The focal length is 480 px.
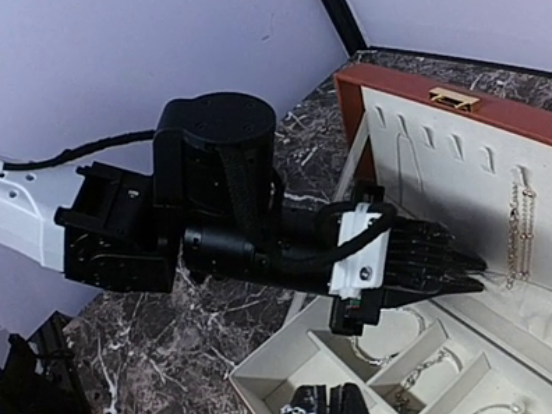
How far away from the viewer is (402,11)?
0.715 metres

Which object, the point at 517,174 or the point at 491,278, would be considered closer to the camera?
the point at 517,174

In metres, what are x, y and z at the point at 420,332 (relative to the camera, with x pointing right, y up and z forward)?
(0.126, -0.113, 0.403)

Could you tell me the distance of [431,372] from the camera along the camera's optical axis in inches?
14.74

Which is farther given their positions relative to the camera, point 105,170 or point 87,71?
point 87,71

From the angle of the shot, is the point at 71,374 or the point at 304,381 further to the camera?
the point at 71,374

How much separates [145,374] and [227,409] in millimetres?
139

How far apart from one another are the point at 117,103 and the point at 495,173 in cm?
58.5

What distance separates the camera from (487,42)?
0.614m

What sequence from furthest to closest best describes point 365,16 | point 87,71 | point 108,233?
point 365,16 > point 87,71 > point 108,233

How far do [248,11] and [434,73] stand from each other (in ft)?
1.060

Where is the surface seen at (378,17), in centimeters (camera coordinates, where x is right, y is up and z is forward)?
(17.6, 33.1, 77.6)

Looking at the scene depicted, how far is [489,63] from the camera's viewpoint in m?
0.631

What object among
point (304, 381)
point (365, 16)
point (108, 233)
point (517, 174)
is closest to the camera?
point (517, 174)

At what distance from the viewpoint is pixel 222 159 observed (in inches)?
9.85

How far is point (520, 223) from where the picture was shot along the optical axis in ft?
0.842

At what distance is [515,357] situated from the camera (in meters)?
0.294

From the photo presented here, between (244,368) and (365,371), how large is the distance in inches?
4.24

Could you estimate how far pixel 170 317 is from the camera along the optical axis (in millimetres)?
590

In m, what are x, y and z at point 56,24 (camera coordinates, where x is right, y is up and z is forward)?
(-0.319, 0.250, 0.599)

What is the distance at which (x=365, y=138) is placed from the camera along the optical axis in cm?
36.3

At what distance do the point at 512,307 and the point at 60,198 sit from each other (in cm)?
31.1

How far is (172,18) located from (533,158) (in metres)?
0.613
